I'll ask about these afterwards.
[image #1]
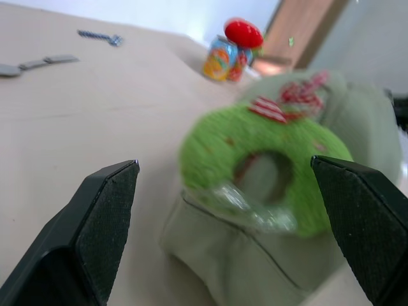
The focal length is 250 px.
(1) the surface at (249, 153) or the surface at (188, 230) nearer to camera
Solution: the surface at (249, 153)
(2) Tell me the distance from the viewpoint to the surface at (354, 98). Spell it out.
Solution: one hundred forty-four millimetres
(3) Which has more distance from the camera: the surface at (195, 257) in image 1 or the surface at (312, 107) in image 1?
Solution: the surface at (195, 257) in image 1
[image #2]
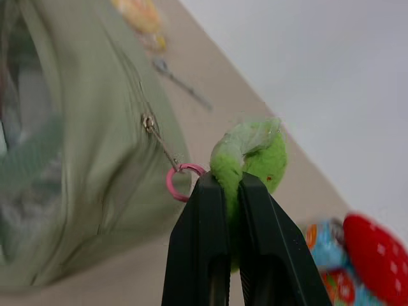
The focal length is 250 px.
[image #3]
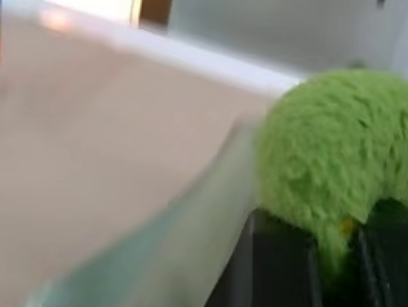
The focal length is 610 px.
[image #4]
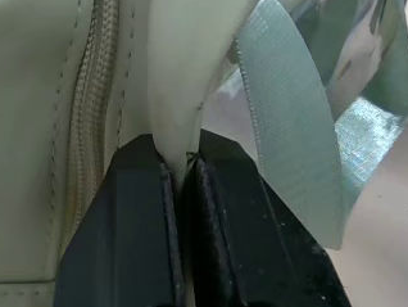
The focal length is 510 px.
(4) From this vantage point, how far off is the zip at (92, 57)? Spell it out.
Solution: ninety-nine millimetres
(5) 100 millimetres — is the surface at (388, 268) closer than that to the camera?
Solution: nope
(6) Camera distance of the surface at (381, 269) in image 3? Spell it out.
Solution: sixty-nine millimetres
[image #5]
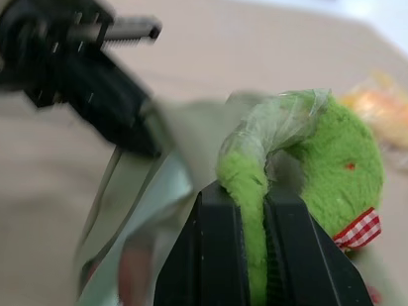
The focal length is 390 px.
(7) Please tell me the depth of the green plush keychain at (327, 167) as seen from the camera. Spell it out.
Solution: one hundred fourteen millimetres
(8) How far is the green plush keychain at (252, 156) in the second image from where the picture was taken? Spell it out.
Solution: one hundred nine millimetres
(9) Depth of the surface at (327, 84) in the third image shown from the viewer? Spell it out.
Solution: ninety millimetres
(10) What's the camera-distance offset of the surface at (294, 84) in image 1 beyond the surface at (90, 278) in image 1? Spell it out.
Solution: eighty-one millimetres
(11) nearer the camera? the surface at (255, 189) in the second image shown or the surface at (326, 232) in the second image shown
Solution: the surface at (255, 189) in the second image shown
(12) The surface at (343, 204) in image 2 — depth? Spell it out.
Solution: five hundred seventy-four millimetres
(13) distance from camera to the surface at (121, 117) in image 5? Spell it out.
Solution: one hundred eighty-seven millimetres
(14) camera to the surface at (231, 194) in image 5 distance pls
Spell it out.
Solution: eighty millimetres
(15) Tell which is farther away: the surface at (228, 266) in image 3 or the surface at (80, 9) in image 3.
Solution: the surface at (80, 9) in image 3
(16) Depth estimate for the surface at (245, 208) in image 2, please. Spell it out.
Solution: seventy millimetres
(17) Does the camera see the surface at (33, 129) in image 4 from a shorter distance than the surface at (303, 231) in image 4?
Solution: nope
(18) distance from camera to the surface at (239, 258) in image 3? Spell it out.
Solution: seventy-five millimetres
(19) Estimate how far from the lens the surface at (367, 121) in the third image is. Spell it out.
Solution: eighty-eight millimetres
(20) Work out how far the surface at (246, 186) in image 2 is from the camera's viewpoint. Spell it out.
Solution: seventy-seven millimetres
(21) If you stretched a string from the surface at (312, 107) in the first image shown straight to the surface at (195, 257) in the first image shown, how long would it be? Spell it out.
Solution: one hundred sixteen millimetres
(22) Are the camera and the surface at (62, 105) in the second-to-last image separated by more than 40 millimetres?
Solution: yep
